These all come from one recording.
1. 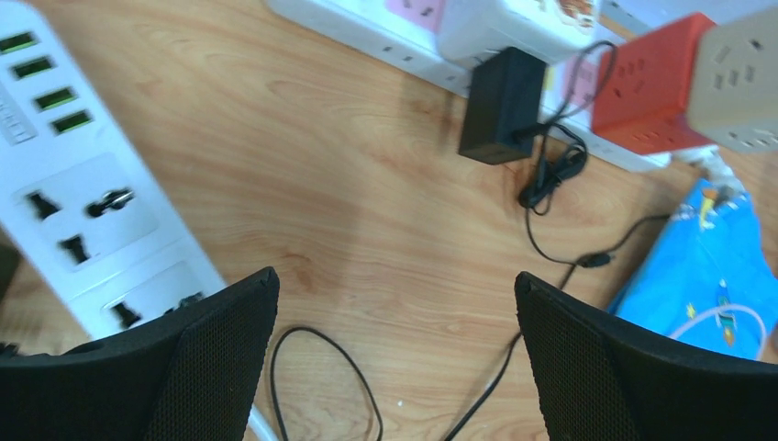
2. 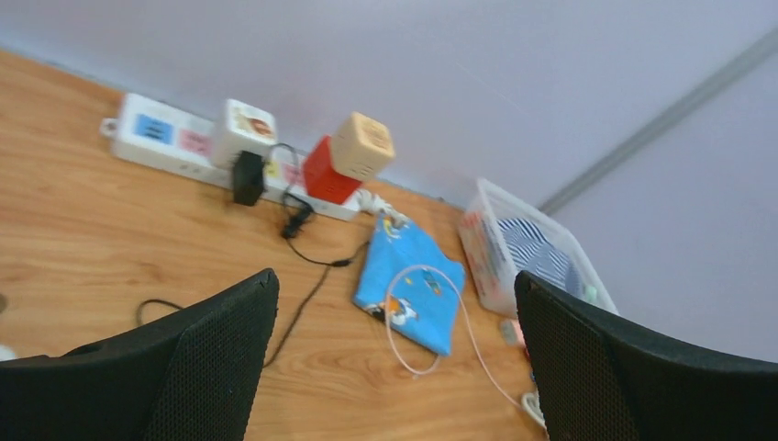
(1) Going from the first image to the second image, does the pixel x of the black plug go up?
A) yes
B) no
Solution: B
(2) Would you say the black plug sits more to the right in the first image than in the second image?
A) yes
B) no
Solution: A
